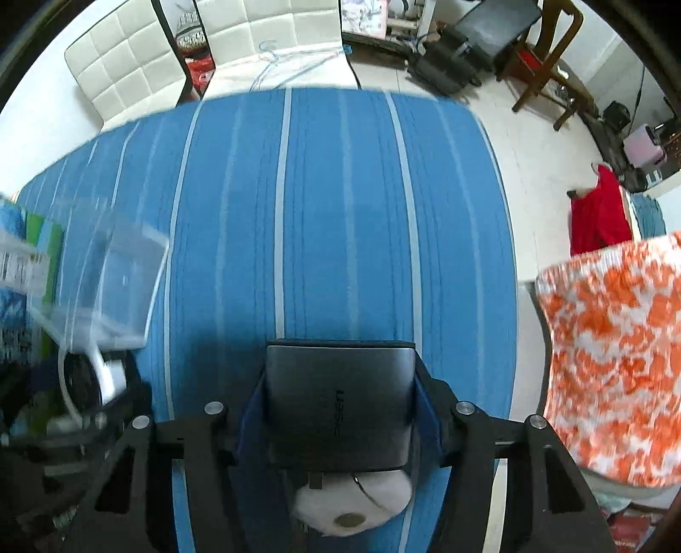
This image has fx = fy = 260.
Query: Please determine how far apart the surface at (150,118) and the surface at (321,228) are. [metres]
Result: 0.184 m
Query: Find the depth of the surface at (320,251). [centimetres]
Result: 12.5 cm
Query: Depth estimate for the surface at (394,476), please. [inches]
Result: 3.6 in
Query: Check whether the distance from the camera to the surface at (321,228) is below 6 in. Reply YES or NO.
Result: YES
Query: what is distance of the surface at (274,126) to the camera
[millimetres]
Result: 135 mm
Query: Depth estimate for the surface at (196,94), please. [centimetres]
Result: 60.8 cm
